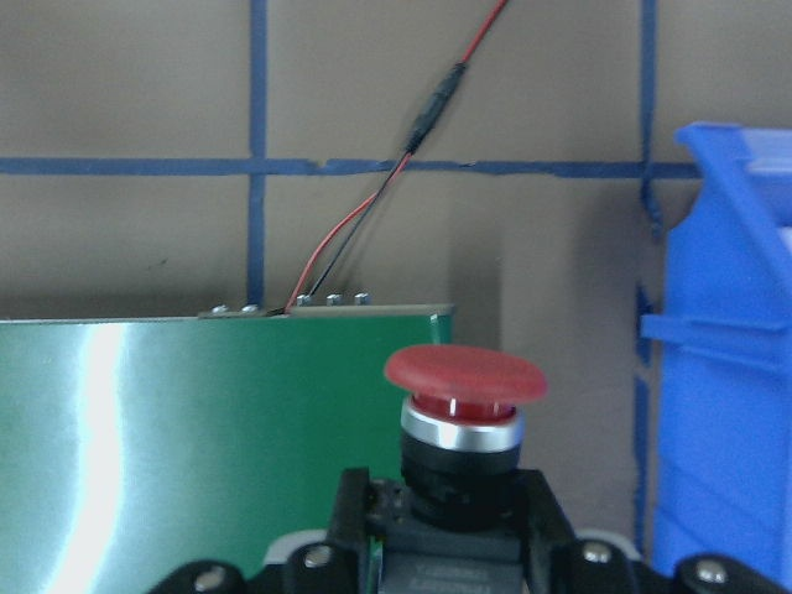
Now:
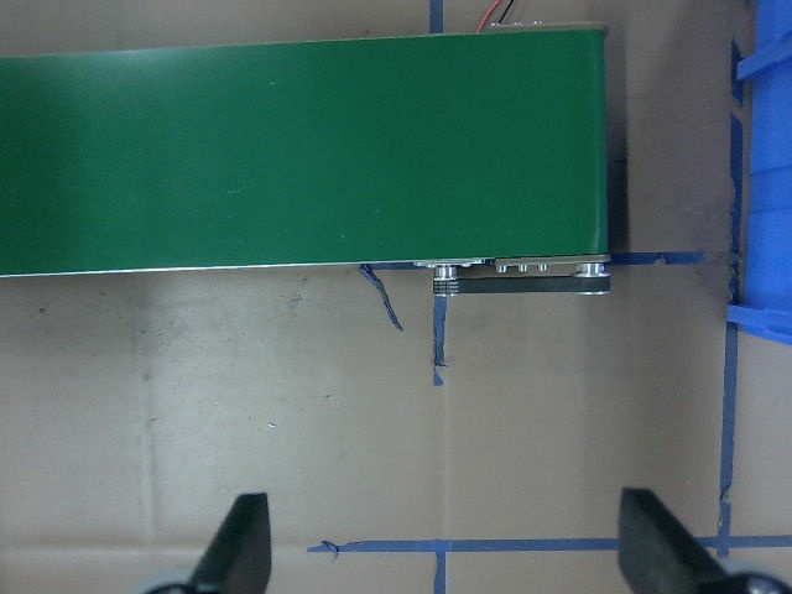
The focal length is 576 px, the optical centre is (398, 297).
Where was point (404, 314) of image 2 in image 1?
out of view
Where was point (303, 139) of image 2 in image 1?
out of view
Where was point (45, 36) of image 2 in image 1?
out of view
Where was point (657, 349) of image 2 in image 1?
out of view
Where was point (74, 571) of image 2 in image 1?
out of view
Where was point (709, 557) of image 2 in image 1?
on the gripper
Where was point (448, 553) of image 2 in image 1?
out of view
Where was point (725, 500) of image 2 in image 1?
out of view
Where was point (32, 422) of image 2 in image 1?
out of view
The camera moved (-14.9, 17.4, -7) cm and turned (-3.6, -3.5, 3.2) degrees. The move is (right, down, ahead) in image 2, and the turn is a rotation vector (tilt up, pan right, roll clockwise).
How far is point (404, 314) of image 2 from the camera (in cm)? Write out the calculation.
Match in image 1: out of view, so can't triangulate
Estimated depth ~ 47.6 cm
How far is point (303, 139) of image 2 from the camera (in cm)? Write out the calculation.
Match in image 1: out of view, so can't triangulate
Estimated depth ~ 39.7 cm
